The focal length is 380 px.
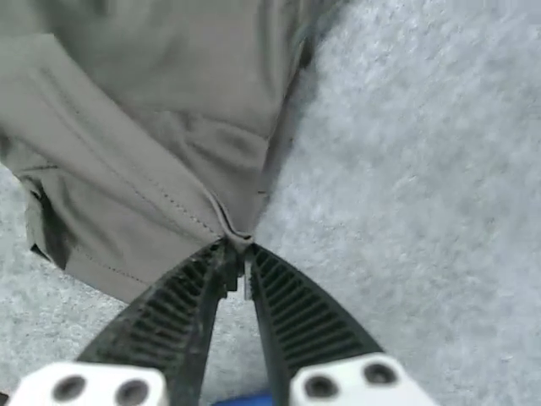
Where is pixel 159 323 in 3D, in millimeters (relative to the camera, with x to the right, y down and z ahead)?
(-25, 30, 92)

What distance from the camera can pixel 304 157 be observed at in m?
0.22

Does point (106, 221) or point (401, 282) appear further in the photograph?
point (401, 282)

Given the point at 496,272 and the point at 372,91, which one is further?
the point at 496,272

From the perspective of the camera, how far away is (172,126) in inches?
8.04

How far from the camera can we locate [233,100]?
0.663ft

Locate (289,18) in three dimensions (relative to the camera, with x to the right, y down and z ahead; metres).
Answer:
(0.012, -0.094, 0.200)

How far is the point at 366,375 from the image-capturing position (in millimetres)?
77

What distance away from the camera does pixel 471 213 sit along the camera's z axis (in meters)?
0.24

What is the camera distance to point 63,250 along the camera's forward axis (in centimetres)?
21.7

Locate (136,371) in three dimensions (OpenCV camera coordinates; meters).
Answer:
(-0.025, 0.034, 0.076)

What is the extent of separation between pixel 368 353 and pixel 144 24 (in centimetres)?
18.0

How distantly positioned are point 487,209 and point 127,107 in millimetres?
225

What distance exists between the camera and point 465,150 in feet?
0.77

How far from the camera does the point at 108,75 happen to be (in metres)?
0.20

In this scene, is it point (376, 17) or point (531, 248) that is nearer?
point (376, 17)

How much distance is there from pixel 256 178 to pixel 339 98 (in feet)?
0.21

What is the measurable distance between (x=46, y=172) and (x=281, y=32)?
14.3 centimetres

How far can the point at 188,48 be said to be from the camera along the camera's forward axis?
0.20 meters

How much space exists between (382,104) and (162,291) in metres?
0.17

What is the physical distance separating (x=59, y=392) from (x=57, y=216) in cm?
16.0
